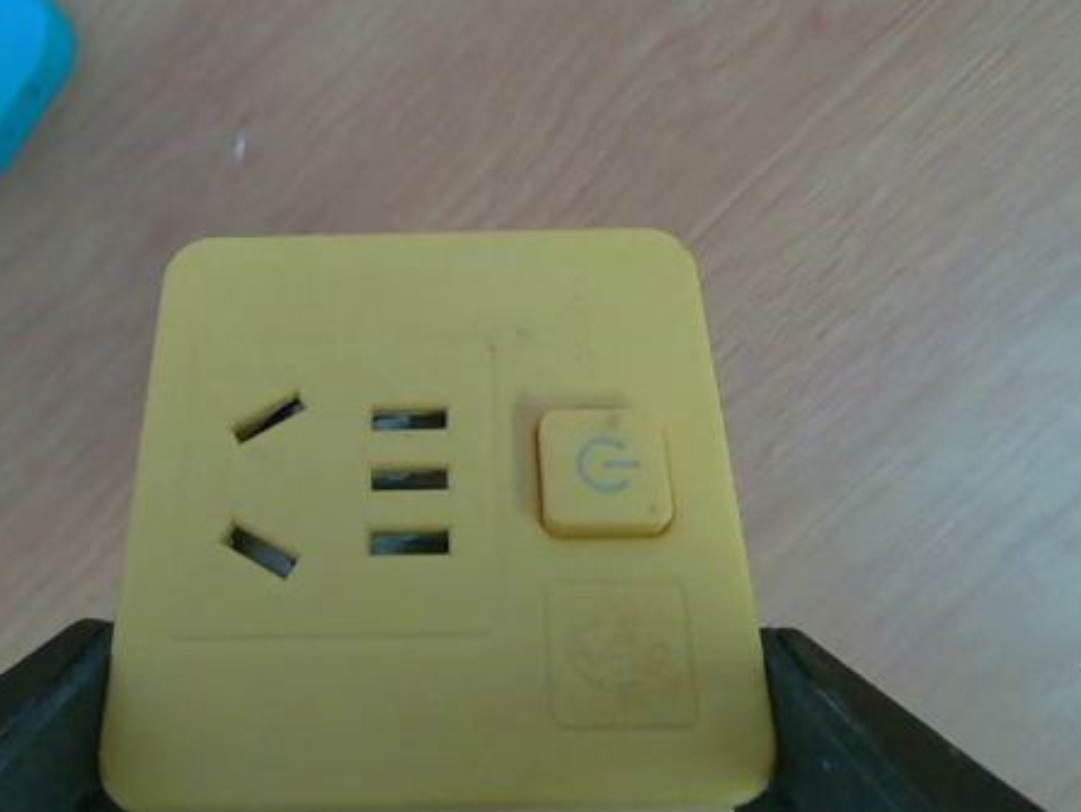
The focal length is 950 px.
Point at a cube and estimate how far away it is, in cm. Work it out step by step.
Pixel: (439, 515)
Edge pixels: (131, 527), (737, 518)
Apparent span = √((737 - 131)² + (527 - 518)²) = 606 px
Actual span ≈ 5.8 cm
Depth = focal length · actual span / apparent span = 950 · 5.8 / 606 = 9.1 cm
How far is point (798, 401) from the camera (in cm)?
23.3
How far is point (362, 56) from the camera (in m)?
0.239
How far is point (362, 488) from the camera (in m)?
0.093
